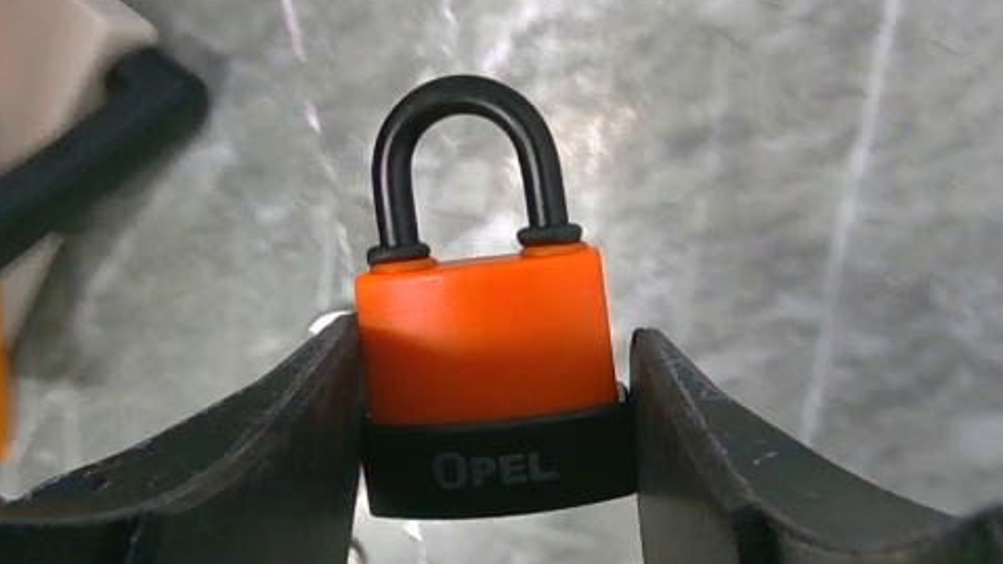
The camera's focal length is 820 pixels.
What's the range from the camera to the small lock at (498, 416)? Roughly is fine.
around 5 inches

What is the longest measurement of the small lock at (498, 416)? Roughly is fine.
around 3 inches

Is the small lock at (498, 416)'s width under 2 inches?
yes

